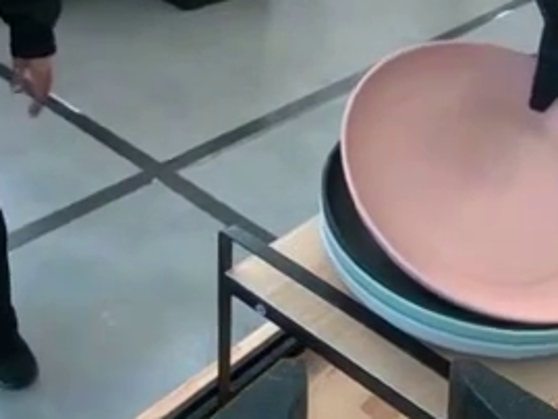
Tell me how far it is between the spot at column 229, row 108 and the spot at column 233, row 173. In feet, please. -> About 1.5ft.
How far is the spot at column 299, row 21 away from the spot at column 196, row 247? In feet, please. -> About 6.2ft.
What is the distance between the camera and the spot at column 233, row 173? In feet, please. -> About 7.8ft.
